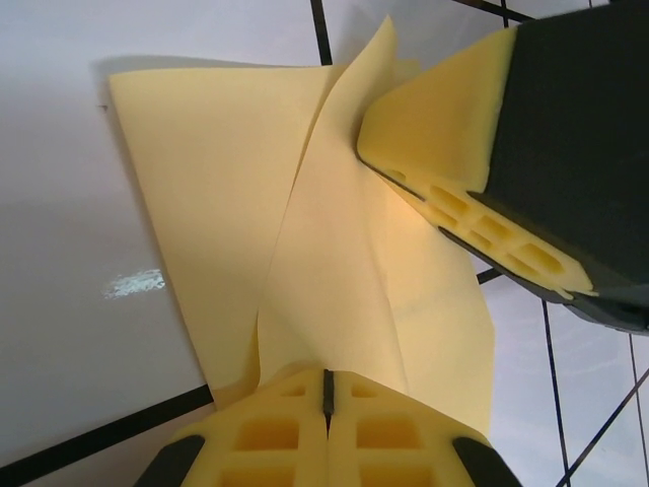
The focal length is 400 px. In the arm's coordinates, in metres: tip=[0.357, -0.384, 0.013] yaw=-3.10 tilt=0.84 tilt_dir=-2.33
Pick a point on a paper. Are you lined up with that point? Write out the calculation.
Paper: pixel (335, 253)
Going straight down, the gripper lands at: (316, 387)
Error right in the image ≈ 0.005 m
Error up in the image ≈ 0.033 m
Image right, in the arm's axes = (cos(yaw), sin(yaw)) = (cos(-3.10), sin(-3.10)) = (-0.999, -0.042)
Image up, in the arm's axes = (-sin(yaw), cos(yaw)) = (0.042, -0.999)
Move = error right * image right + error up * image up = 0.005 * (-0.999, -0.042) + 0.033 * (0.042, -0.999) = (-0.004, -0.033) m
New position = tip + move = (0.357, -0.384) + (-0.004, -0.033) = (0.353, -0.417) m
Length of the move = sqrt((-0.004)^2 + (-0.033)^2) = 0.033 m
Lined up (within 0.02 m)? 0.033 >= 0.02, so no
